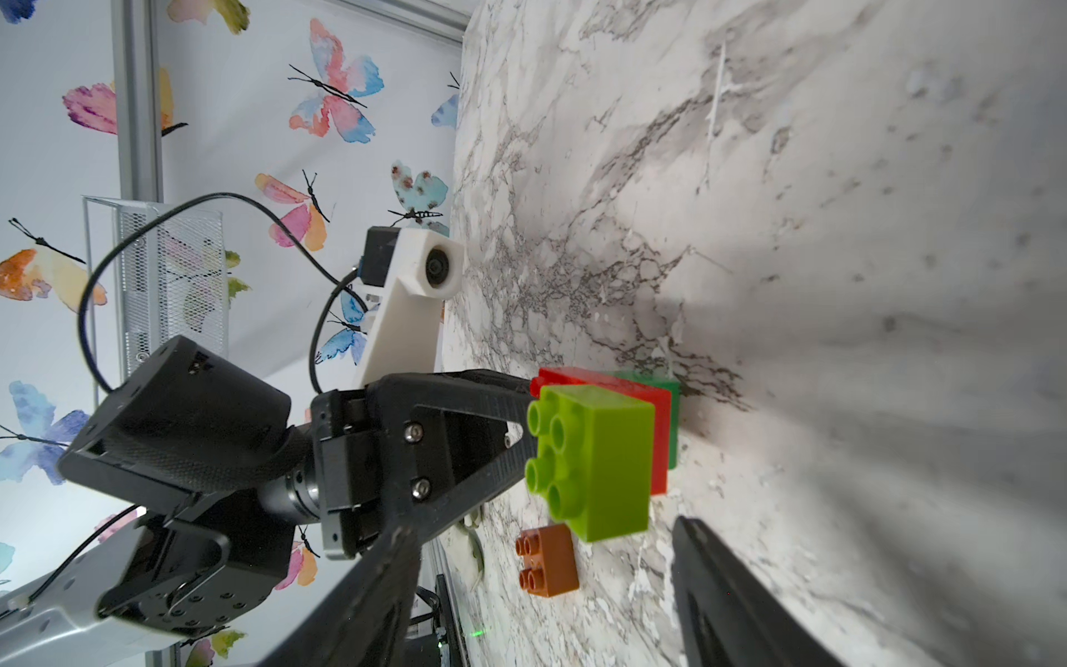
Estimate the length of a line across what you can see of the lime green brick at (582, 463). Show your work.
True size: about 3.3 cm
Opposite edges: (529, 460), (651, 467)
Size in pixels = sqrt((651 - 529)^2 + (467 - 460)^2) = 122 px
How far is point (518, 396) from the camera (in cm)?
14.1
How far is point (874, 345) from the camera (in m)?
0.087
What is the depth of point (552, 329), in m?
0.246
